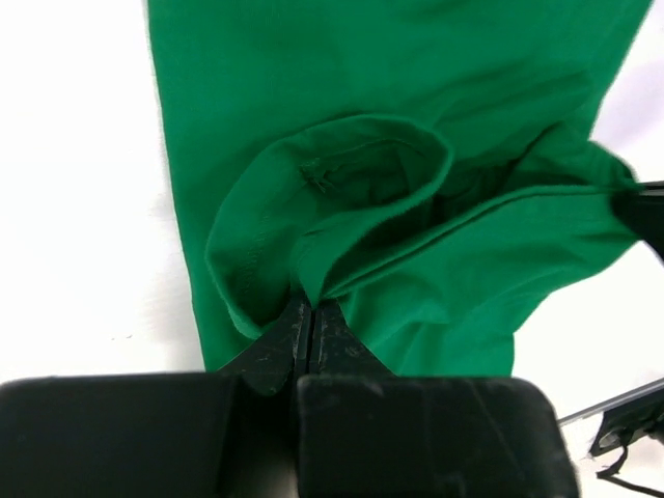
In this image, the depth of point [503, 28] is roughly 7.0 in.
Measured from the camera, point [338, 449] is 1.2 in away.
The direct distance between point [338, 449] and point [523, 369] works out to 14.0 in.
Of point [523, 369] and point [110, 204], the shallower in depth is point [110, 204].
